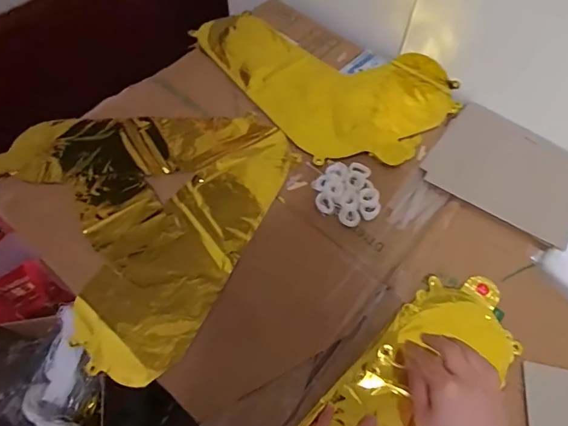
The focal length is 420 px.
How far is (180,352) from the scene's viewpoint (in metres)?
0.460

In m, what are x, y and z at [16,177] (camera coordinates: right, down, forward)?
(-0.357, -0.048, 0.570)

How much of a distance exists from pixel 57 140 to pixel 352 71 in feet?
1.499

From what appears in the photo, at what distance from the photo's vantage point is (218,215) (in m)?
0.537

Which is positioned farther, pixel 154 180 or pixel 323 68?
pixel 323 68

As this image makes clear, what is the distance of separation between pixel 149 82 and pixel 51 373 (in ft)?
2.217

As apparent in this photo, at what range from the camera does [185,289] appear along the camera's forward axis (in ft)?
1.623

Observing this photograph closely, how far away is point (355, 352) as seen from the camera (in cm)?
46.6

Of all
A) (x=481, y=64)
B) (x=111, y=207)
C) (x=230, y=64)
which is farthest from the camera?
(x=230, y=64)

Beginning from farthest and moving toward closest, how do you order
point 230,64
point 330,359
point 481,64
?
point 230,64 → point 481,64 → point 330,359

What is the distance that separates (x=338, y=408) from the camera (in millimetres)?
437

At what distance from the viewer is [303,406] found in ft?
1.448

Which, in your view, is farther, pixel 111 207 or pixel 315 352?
pixel 111 207

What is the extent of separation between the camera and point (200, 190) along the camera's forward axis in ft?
1.820

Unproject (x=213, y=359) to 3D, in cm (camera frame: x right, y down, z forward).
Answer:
(-7.7, 16.0, 46.1)

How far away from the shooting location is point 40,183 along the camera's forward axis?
562 millimetres

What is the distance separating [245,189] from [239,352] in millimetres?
206

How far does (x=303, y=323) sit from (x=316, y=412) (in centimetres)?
9.4

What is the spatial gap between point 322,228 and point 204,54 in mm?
373

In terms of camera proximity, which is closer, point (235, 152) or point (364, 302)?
point (364, 302)

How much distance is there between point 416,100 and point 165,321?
1.598ft

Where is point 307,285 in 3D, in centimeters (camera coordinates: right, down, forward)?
(2.8, 8.6, 50.4)

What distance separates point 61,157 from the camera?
59.0cm
